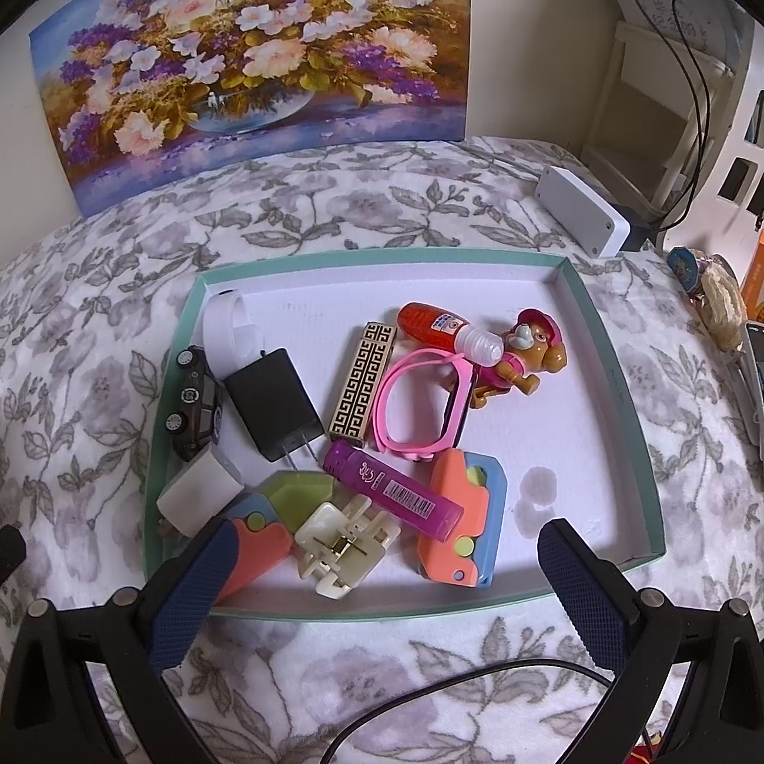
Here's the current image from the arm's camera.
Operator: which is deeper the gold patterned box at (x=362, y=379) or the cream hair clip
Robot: Of the gold patterned box at (x=362, y=379) and the cream hair clip, the one with the larger depth is the gold patterned box.
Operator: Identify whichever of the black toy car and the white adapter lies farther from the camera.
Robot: Of the pair the black toy car and the white adapter, the one farther out is the black toy car.
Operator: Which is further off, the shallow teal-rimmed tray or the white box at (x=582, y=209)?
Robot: Between the shallow teal-rimmed tray and the white box at (x=582, y=209), the more distant from the lens is the white box.
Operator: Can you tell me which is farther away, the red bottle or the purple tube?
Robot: Of the pair the red bottle and the purple tube, the one farther out is the red bottle.
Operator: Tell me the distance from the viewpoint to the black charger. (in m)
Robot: Relative to the camera, the black charger sits at a depth of 0.19m.
